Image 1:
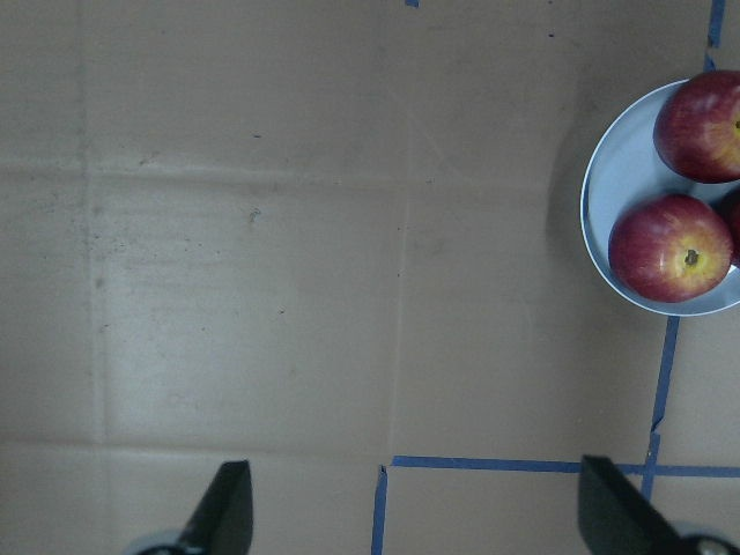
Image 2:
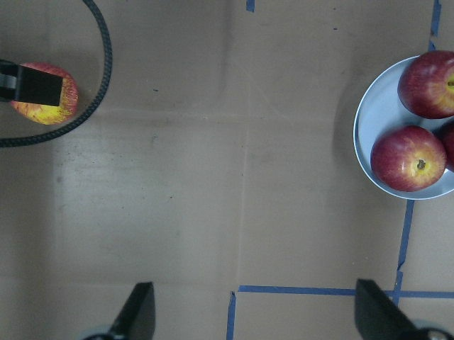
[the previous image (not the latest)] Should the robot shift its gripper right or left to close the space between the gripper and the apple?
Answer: right
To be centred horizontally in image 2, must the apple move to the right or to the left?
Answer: left
